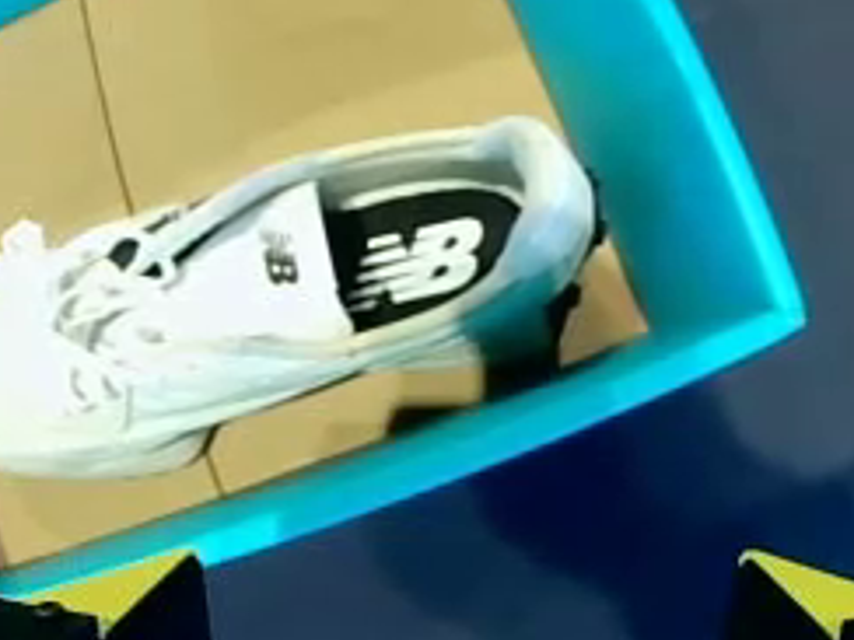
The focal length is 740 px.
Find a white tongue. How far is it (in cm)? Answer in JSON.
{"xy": [264, 278], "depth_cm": 23.0}
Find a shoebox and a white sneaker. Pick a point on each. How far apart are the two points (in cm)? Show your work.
Shoebox: at (78, 15), depth ≈ 33.7 cm
White sneaker: at (99, 354), depth ≈ 23.8 cm
Difference in the image plane ≈ 19.0 cm
Depth difference = 33.7 - 23.8 = 9.9 cm
Straight-line distance = √(difference in the image plane² + depth difference²) = √(19.0² + 9.9²) = 21.4 cm
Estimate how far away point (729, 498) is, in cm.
32.9
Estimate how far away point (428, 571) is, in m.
0.321
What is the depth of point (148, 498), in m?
0.314
